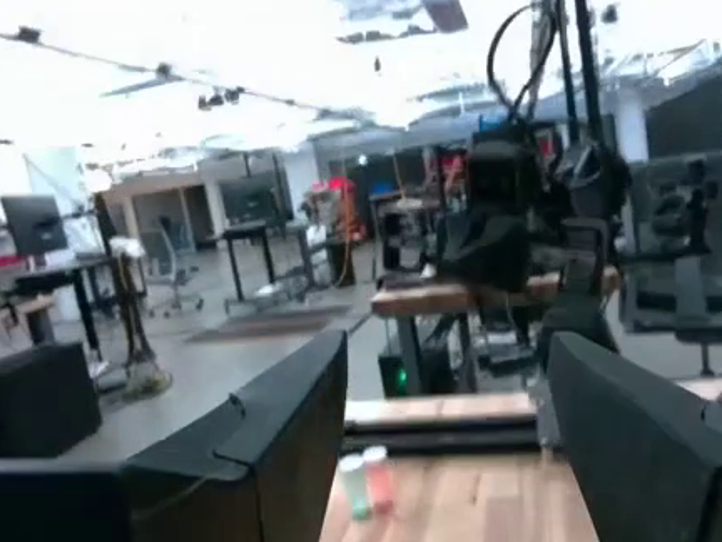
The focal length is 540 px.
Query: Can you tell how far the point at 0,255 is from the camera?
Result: Its depth is about 381 centimeters.
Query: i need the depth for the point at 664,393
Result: The point at 664,393 sits about 7 centimeters away.
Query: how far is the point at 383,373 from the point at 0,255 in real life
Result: I'd say 304 centimeters.
